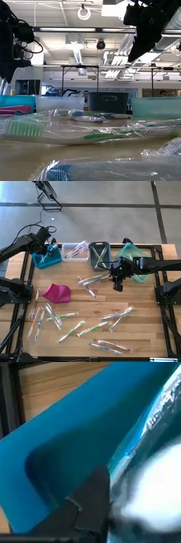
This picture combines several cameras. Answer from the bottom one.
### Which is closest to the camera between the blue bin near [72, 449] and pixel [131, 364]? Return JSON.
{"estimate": "pixel [131, 364]"}

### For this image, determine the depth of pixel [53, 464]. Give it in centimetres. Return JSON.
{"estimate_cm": 22.3}

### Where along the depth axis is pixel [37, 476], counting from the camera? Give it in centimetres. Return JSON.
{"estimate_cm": 22.2}

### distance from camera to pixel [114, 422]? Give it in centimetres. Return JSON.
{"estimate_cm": 22.0}

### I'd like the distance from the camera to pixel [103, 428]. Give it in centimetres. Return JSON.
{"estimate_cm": 22.1}

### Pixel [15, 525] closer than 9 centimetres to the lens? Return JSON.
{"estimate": false}

